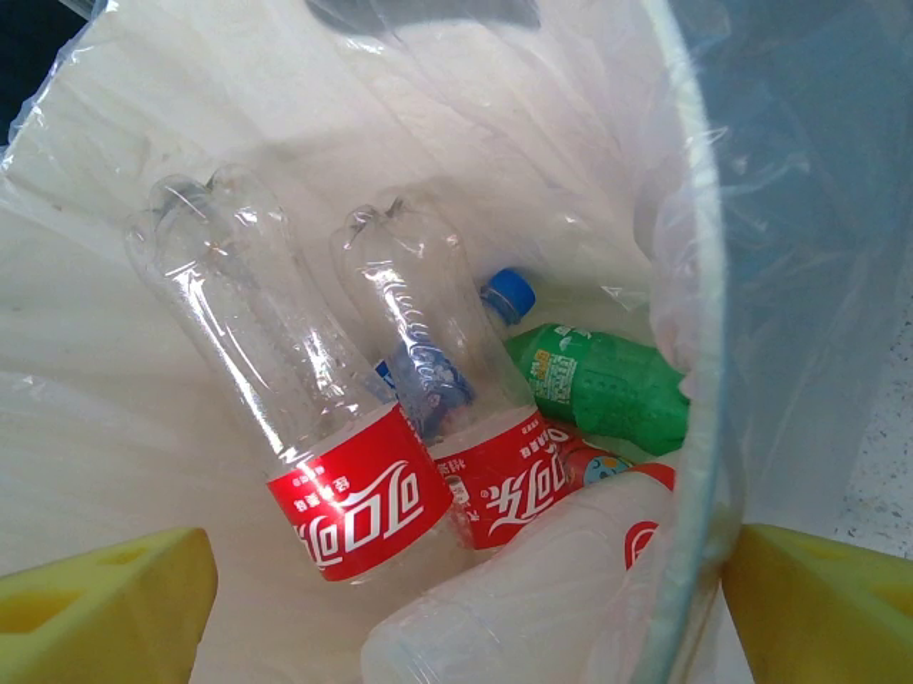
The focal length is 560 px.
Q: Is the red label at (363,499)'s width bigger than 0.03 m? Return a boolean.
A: True
